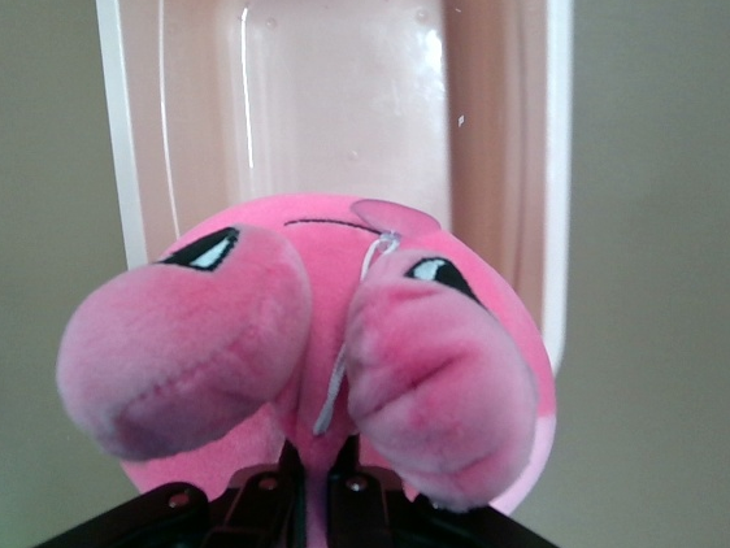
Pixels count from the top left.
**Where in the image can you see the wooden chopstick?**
I can't find the wooden chopstick in this picture.

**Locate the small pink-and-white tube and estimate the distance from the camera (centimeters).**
I can't find the small pink-and-white tube in this picture.

